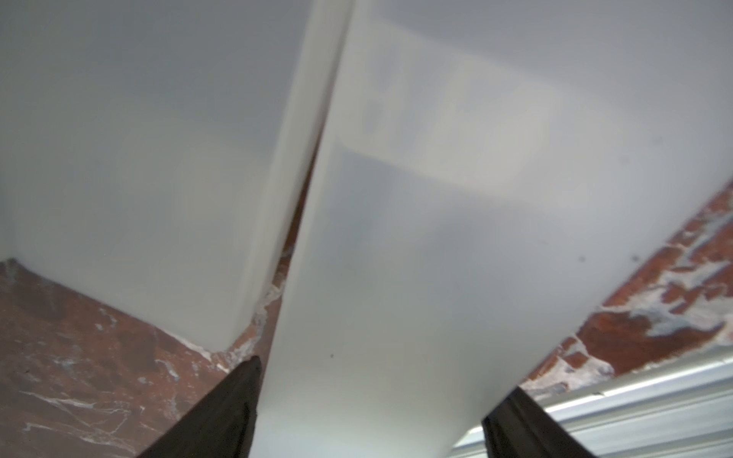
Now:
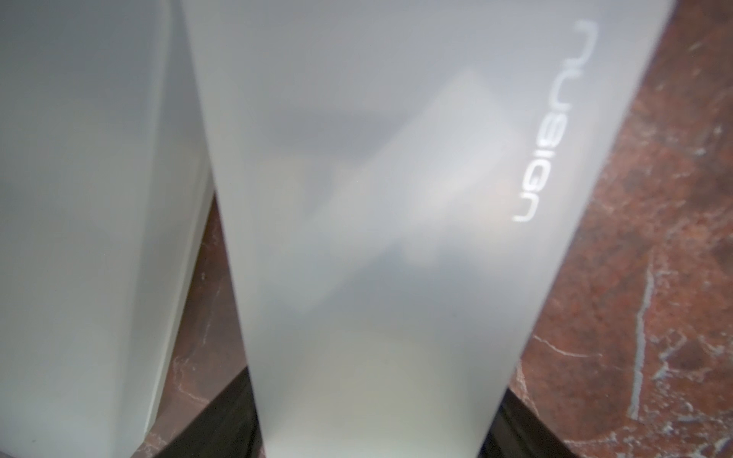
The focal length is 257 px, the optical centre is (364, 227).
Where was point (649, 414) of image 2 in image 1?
out of view
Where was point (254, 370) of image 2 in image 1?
moved
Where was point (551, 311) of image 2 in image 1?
out of view
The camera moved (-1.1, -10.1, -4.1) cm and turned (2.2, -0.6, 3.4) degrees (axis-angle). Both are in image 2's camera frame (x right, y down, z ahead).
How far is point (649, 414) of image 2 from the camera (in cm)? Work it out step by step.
Same point in image 1: out of view, so can't triangulate
Estimated depth ≈ 9.7 cm
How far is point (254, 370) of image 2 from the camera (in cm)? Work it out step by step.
Same point in image 1: it moved, so can't triangulate
Estimated depth ≈ 6.6 cm
